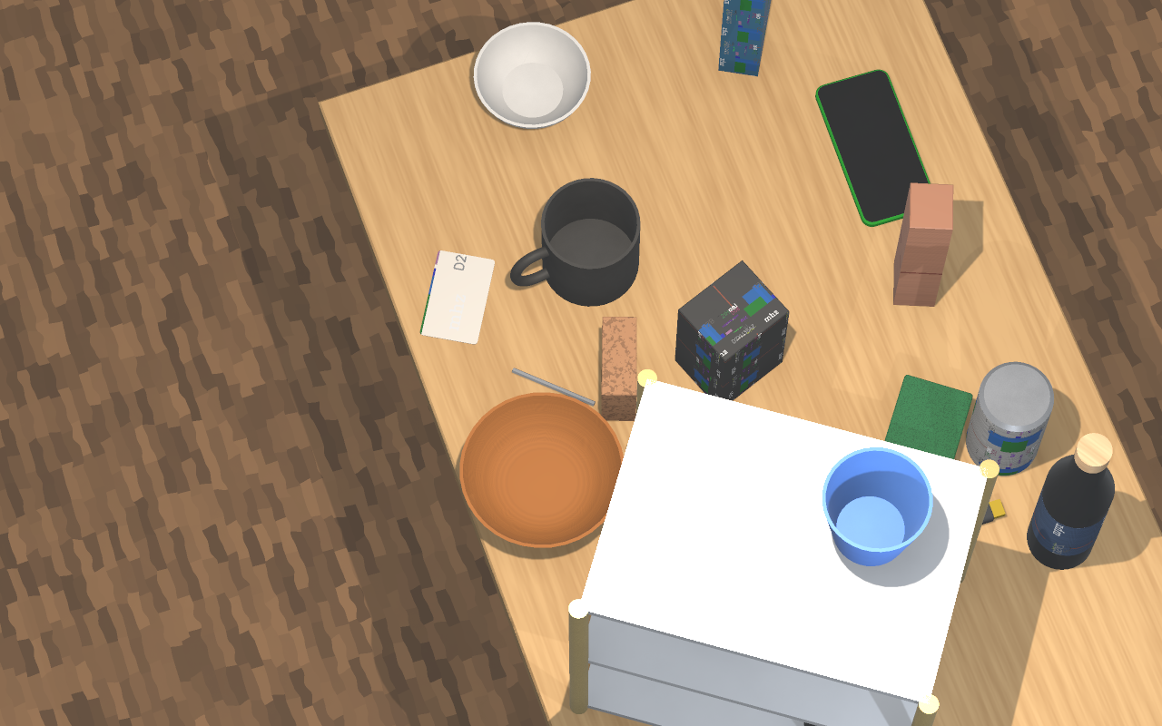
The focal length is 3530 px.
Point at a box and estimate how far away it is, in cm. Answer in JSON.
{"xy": [923, 244], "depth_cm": 312.1}
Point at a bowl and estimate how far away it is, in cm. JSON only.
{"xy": [532, 74], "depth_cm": 333.6}
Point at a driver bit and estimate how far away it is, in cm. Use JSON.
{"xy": [553, 387], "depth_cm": 322.0}
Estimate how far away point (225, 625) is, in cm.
393.8
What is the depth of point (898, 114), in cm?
331.5
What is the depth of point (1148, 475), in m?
4.003
